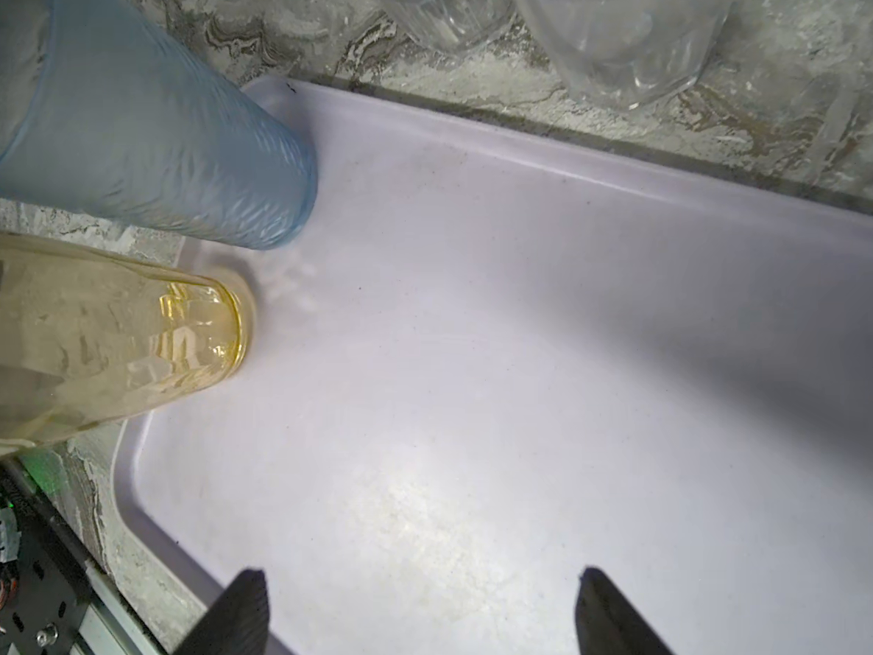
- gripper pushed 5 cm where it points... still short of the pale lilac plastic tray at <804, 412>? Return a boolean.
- true
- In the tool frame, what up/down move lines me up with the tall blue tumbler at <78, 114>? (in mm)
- 71 mm up
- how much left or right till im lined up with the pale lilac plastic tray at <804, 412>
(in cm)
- 13.4 cm right
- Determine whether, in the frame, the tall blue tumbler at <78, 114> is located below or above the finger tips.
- above
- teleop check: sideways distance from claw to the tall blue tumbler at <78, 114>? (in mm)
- 113 mm left
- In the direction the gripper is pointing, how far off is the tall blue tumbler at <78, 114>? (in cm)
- 10.7 cm
